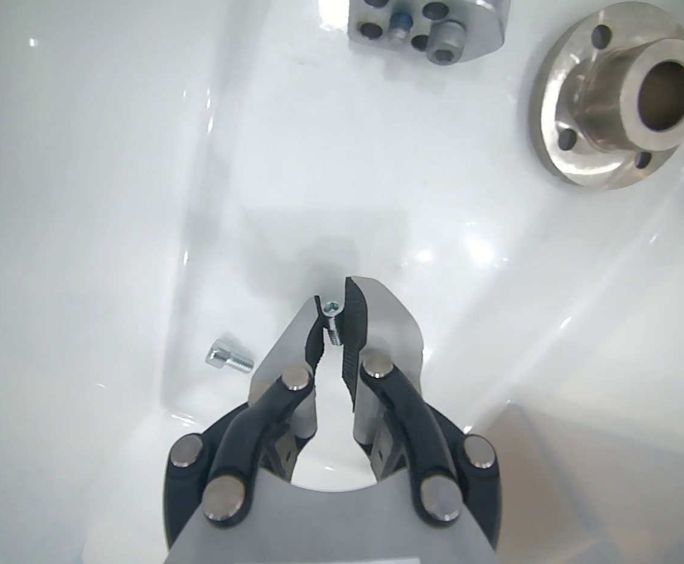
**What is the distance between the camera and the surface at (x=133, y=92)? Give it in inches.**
3.9

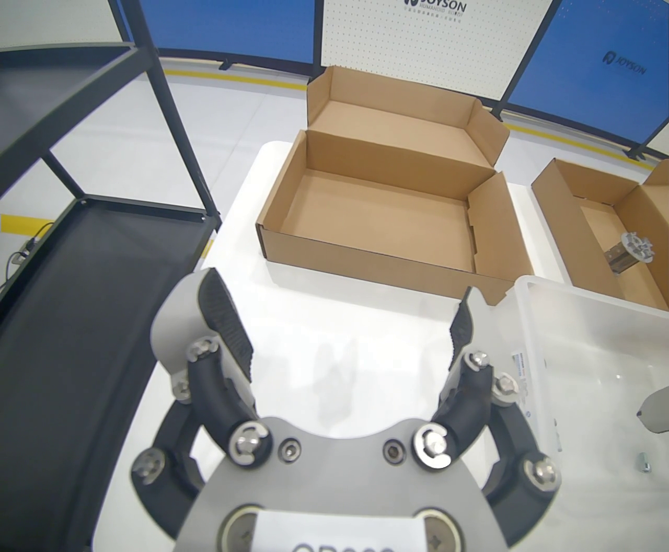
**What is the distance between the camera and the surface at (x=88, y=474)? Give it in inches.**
10.1

